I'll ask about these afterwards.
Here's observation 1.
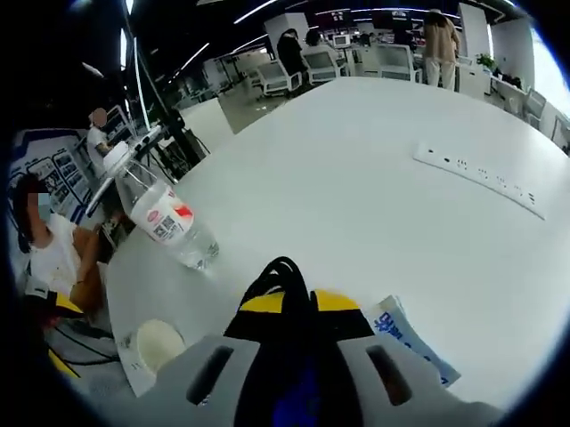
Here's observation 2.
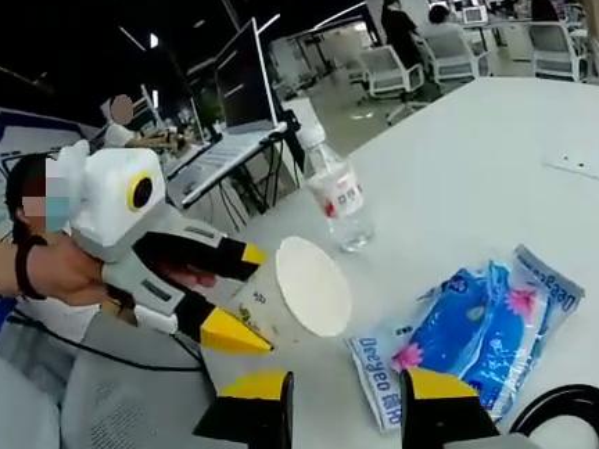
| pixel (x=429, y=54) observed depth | 95.4 in |
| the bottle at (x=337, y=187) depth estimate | 13.3 in |
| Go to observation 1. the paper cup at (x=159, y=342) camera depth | 5.7 in |
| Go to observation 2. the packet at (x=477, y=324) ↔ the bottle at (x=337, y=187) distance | 8.4 in |
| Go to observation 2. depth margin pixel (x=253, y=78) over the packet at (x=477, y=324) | 14.9 in |
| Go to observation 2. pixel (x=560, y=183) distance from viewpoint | 11.5 in |
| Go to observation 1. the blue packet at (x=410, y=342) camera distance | 3.4 in |
